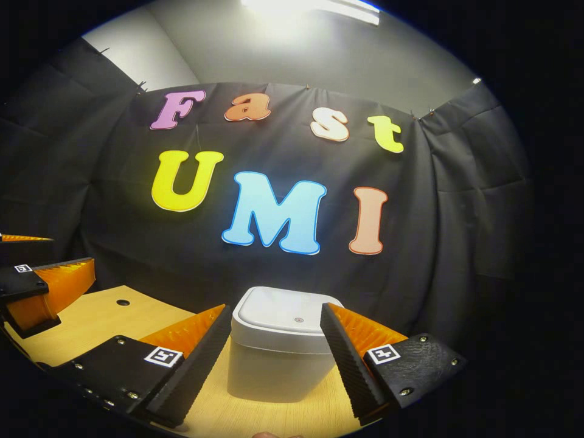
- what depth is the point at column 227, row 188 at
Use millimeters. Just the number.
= 672
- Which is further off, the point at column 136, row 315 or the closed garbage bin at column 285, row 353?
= point at column 136, row 315
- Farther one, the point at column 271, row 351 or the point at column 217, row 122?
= point at column 217, row 122
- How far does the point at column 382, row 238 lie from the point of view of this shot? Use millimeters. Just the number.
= 708
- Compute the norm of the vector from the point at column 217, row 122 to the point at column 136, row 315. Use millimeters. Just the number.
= 905
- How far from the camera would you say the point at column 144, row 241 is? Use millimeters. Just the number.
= 606
